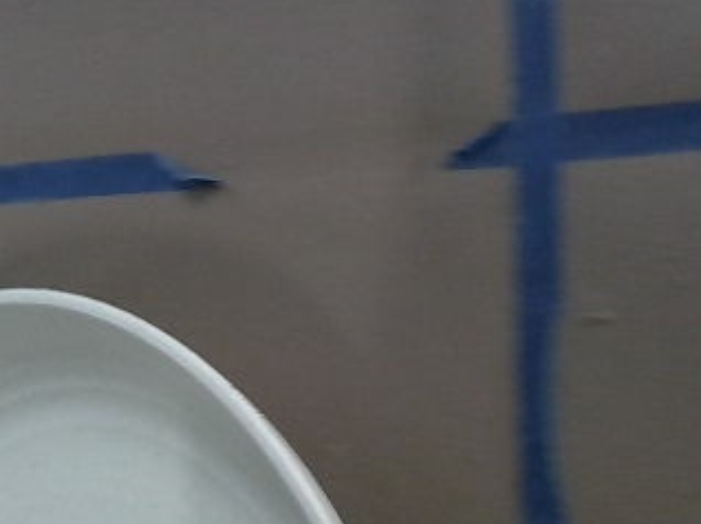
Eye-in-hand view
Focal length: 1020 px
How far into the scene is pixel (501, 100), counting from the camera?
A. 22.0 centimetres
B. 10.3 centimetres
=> A
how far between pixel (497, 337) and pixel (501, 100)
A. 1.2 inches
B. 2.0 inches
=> B
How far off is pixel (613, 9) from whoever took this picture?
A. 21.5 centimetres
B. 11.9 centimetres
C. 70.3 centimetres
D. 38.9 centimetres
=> A
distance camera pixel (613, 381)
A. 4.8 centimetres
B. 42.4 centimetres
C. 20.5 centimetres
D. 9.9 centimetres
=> C
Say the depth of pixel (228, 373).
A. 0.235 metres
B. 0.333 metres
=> A
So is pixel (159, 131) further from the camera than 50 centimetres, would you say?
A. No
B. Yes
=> A
